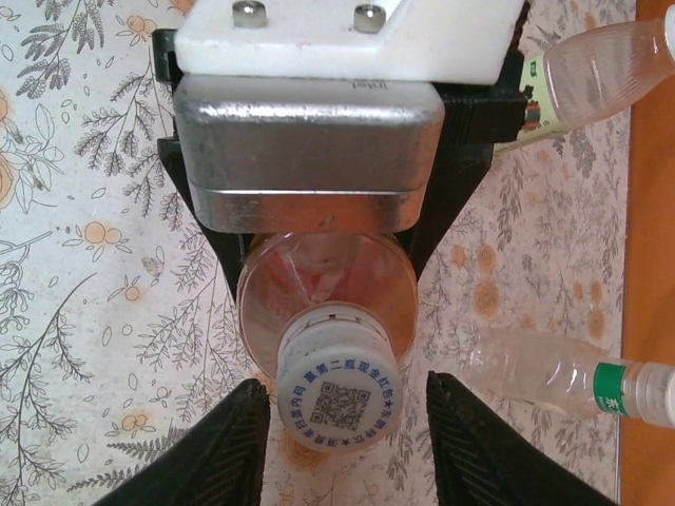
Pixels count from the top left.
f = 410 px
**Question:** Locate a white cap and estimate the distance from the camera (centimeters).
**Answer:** (x=340, y=391), 9.1 centimeters

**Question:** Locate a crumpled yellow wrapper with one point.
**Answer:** No crumpled yellow wrapper in view.

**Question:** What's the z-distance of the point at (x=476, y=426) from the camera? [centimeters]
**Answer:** 6.6

